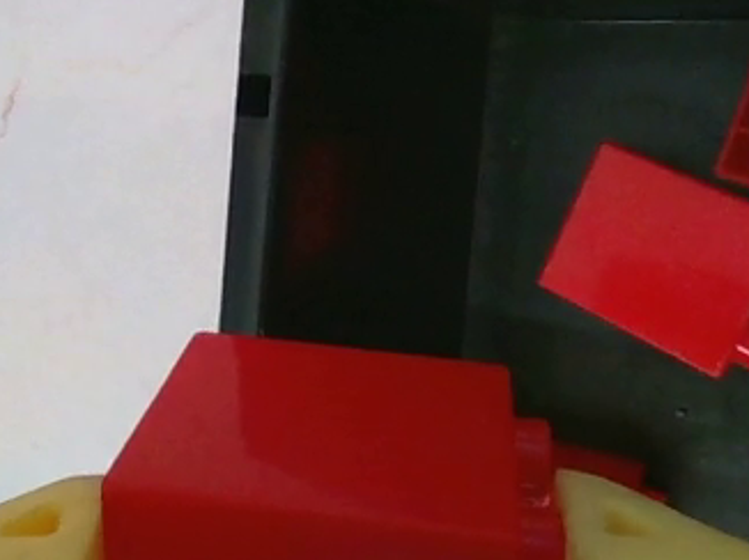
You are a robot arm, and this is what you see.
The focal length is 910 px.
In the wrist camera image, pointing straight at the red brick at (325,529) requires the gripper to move up.
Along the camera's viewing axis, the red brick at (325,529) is 0.077 m out.
